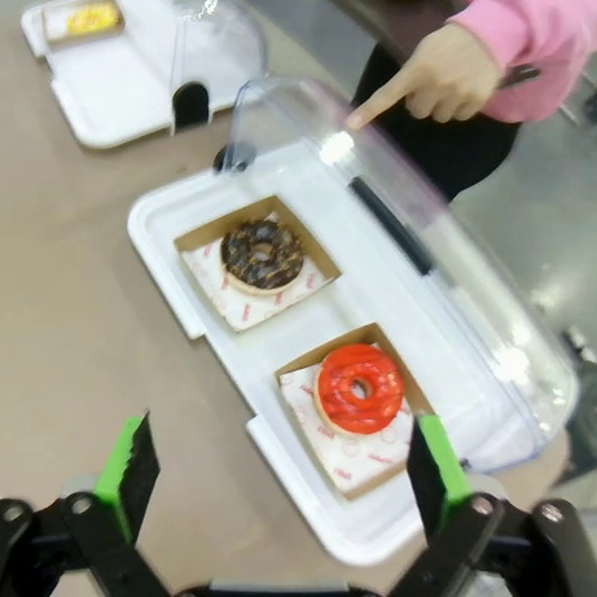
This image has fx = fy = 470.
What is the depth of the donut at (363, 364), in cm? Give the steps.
Physical size ≈ 9.0 cm
Opposite edges: (358, 345), (358, 433)
Apparent size = 433 - 345 = 88 px
Depth = focal length · physical size / apparent size = 470 · 9.0 / 88 = 48.1 cm
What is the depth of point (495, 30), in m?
0.358
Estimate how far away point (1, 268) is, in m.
0.480
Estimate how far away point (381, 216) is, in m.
0.353
